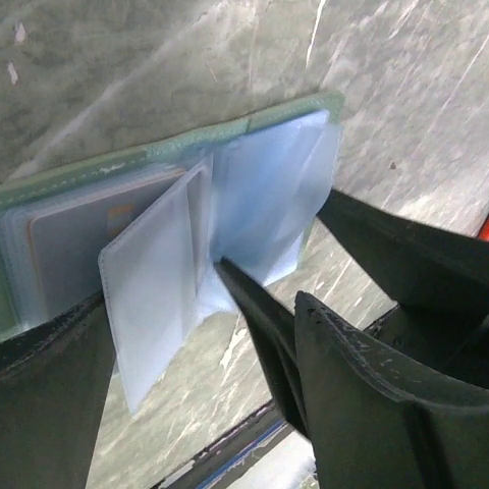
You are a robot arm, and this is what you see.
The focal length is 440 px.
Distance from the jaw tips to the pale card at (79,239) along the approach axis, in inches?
0.2 inches.
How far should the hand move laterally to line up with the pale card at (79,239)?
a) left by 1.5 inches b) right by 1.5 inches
a
